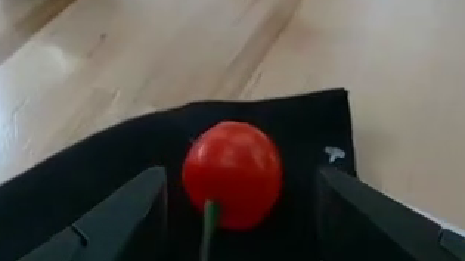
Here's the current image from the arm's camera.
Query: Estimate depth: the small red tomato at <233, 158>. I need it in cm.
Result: About 10.9cm
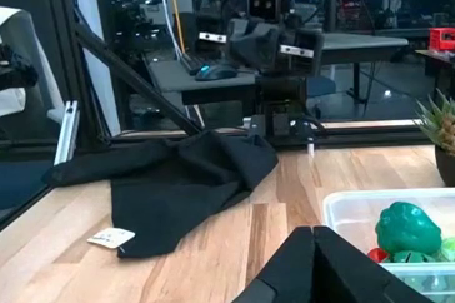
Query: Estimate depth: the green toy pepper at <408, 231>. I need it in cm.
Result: About 33.7cm
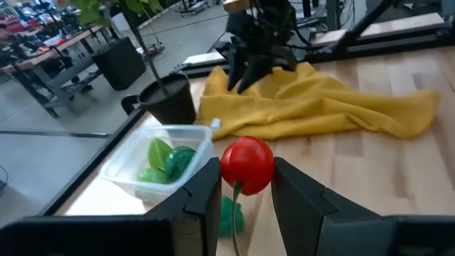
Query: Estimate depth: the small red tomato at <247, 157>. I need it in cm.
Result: About 9.3cm
